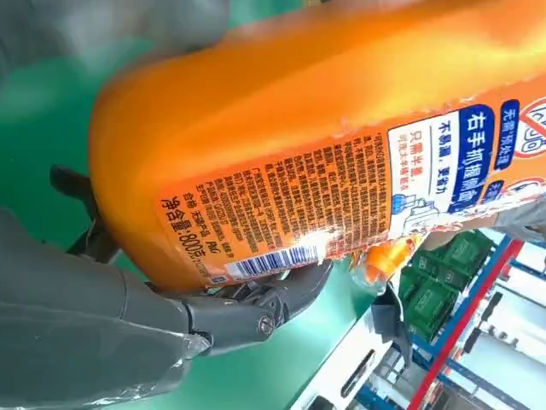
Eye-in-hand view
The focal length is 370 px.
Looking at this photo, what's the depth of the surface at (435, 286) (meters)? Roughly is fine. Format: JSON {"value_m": 2.62}
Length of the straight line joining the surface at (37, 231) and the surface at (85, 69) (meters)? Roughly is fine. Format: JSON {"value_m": 0.10}
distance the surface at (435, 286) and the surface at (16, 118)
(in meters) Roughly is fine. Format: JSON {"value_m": 2.80}
